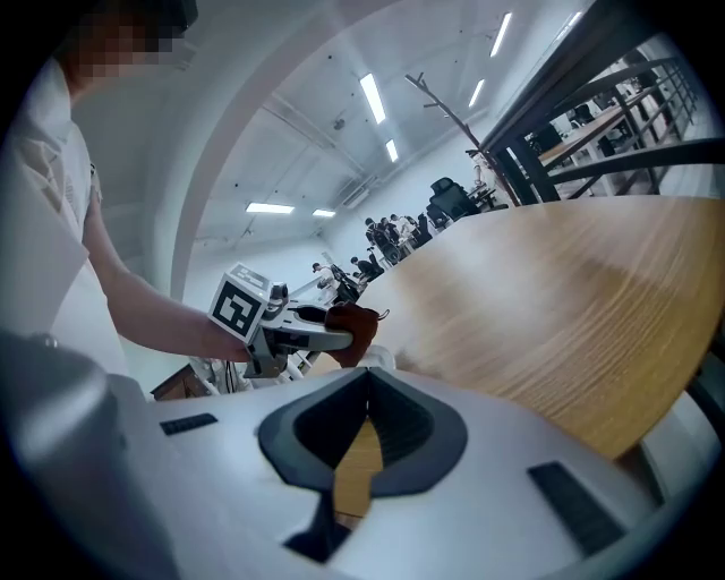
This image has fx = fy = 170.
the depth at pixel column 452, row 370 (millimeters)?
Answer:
170 mm.
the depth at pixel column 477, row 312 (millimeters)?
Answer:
224 mm.
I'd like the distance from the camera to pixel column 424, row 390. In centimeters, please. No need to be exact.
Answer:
7 cm.
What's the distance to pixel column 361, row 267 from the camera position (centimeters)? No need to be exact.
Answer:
520 cm.
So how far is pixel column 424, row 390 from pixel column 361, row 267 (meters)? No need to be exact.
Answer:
5.16 m.
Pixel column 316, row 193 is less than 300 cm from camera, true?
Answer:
Nope.
